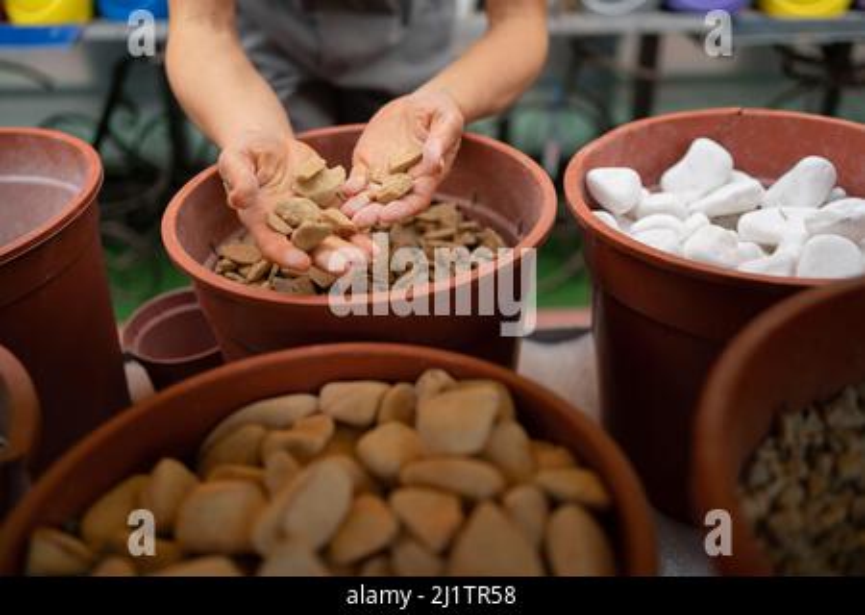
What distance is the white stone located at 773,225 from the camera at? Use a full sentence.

The camera sees the white stone located at 773,225 at a depth of 102.1 centimeters.

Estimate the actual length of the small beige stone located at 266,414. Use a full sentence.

The object referred to as the small beige stone located at 266,414 is roughly 7.9 centimeters long.

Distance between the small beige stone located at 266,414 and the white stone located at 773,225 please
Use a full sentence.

The direct distance between the small beige stone located at 266,414 and the white stone located at 773,225 works out to 44.0 centimeters.

